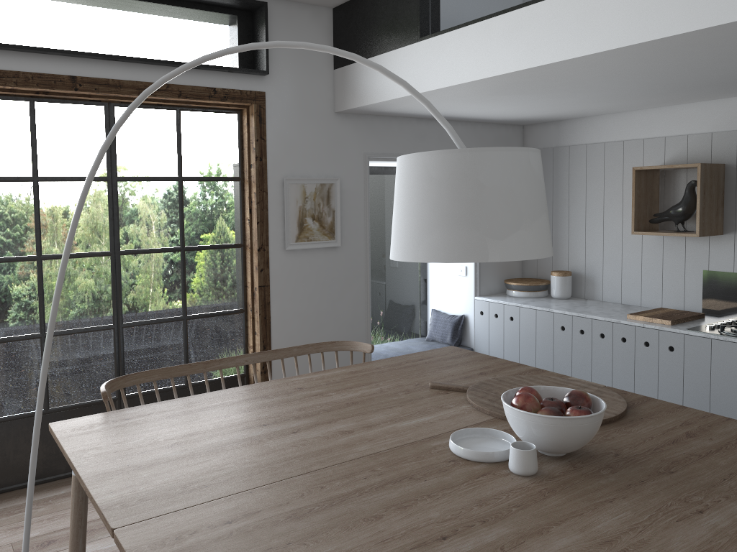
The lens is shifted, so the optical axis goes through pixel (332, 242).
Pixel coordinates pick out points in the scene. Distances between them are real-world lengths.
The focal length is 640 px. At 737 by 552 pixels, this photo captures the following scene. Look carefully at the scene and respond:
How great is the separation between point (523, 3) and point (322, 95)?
1631 mm

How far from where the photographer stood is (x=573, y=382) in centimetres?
269

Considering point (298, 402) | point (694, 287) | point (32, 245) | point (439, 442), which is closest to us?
point (439, 442)

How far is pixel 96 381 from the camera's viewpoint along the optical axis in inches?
146

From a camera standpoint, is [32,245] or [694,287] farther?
[694,287]

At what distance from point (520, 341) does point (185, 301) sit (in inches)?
98.1

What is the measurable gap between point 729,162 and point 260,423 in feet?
11.3

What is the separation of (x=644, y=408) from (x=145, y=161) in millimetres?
2903

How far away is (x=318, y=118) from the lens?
168 inches

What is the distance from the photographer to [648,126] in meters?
4.45

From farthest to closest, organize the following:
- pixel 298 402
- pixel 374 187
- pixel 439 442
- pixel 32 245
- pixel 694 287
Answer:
pixel 374 187
pixel 694 287
pixel 32 245
pixel 298 402
pixel 439 442

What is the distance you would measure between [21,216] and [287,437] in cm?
214

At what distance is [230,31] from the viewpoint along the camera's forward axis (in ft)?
13.2

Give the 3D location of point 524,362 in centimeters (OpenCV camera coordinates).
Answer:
(144, 90, 475)

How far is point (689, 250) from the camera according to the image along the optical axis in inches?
167

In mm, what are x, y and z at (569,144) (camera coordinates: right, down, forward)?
(1867, -765, 4999)

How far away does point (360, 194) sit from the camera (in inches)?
176

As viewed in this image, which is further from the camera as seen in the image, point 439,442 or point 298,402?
point 298,402

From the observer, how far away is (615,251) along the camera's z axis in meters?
4.70

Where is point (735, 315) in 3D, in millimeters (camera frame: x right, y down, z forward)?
(2558, 469, 4031)

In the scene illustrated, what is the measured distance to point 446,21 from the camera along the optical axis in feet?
11.5

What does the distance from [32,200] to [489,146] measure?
3.41m

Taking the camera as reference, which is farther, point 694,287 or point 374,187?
point 374,187
